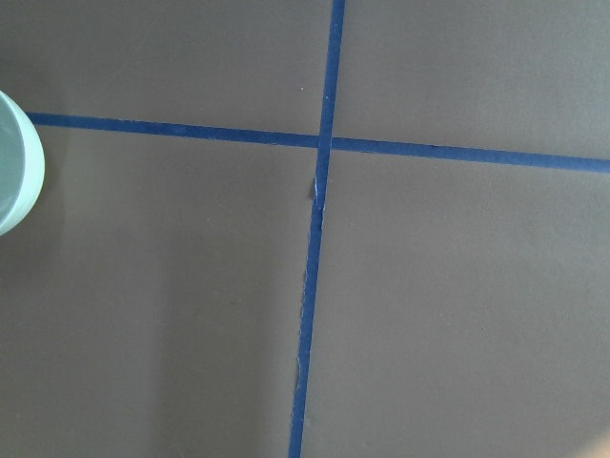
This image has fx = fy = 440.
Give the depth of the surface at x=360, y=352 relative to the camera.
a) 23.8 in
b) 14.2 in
b
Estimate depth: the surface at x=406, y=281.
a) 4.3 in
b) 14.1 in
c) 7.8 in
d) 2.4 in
b
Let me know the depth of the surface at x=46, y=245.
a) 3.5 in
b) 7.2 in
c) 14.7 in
c
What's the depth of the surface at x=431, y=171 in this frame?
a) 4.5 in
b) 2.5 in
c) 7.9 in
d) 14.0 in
d
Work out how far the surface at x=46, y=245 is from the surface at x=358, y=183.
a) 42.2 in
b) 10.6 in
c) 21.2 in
b
